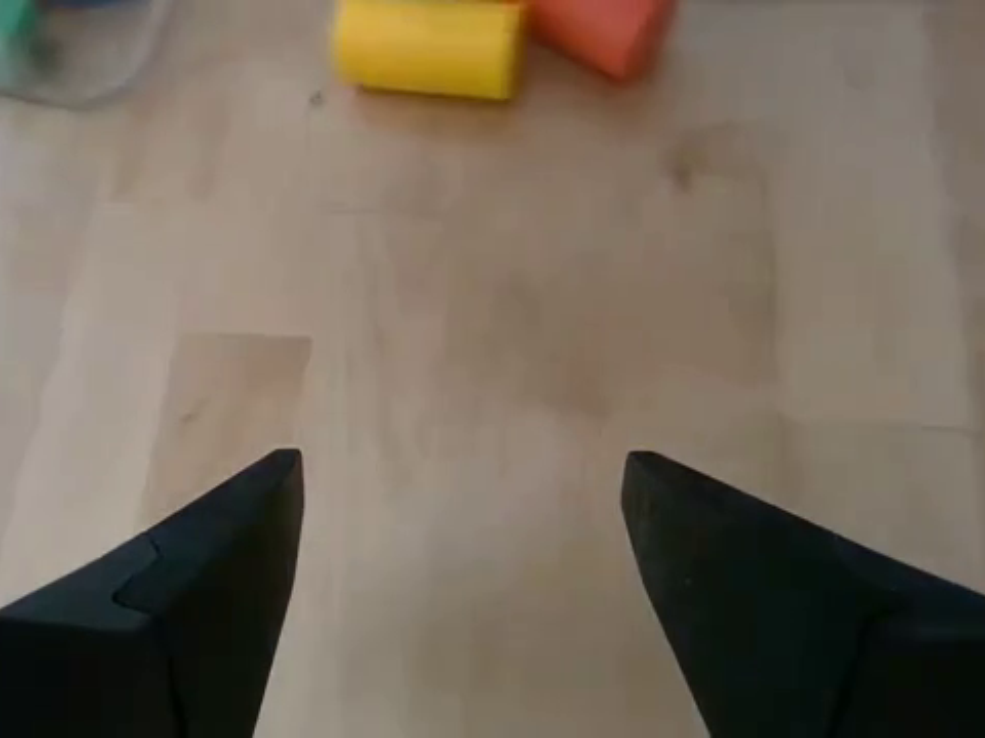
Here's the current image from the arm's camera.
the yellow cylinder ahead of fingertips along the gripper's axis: 14 cm
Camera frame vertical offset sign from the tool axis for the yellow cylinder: up
